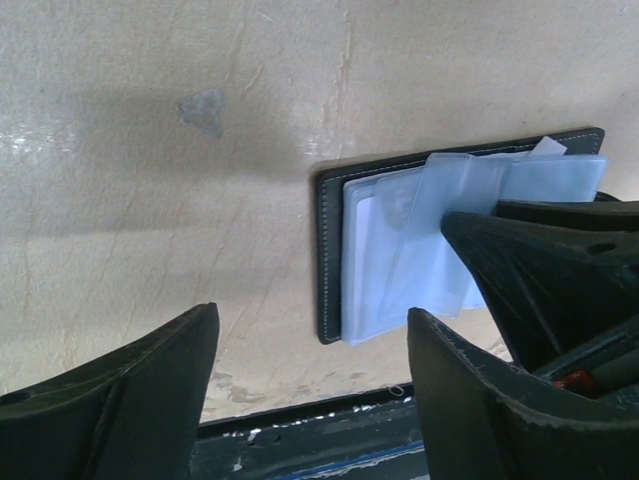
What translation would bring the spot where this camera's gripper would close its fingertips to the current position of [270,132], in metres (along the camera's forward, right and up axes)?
(0.018, -0.016, 0.067)

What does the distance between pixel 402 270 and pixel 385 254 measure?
0.016 metres

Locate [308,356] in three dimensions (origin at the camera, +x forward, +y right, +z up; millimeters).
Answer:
(246, -6, -67)

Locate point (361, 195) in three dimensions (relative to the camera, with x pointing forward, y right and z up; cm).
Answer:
(18.6, 1.9, 1.9)

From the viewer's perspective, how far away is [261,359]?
0.234 meters

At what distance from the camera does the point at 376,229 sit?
19.7 centimetres

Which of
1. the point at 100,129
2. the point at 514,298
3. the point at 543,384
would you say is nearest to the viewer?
the point at 543,384

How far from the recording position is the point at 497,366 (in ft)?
0.299

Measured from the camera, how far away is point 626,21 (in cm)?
19.1

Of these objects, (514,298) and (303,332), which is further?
(303,332)

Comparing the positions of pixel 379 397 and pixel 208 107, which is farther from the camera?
pixel 379 397

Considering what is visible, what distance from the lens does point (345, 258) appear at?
204mm

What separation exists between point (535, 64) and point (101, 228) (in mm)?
195

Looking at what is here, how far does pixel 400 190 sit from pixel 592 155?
0.370 feet

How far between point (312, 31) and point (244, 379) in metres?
0.179

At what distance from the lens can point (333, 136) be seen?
6.89 inches

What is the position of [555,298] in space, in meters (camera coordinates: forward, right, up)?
(0.165, 0.093, -0.023)

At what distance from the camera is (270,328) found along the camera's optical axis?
22.4 centimetres

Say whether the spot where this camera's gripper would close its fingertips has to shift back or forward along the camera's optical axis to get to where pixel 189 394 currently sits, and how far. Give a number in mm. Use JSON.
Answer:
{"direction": "back", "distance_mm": 33}

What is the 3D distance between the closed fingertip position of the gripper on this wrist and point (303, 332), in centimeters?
8.8

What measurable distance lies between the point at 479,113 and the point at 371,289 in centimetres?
9.8

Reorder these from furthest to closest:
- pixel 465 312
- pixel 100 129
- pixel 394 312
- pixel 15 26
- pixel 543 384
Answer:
pixel 465 312
pixel 394 312
pixel 100 129
pixel 15 26
pixel 543 384

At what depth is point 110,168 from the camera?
0.154m

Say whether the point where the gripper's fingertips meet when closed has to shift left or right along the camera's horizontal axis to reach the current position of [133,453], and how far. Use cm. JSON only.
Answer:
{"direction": "left", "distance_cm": 3.4}

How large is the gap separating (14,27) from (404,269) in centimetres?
17.5

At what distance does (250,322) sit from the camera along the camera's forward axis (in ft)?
0.710

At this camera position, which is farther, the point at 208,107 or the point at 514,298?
the point at 514,298
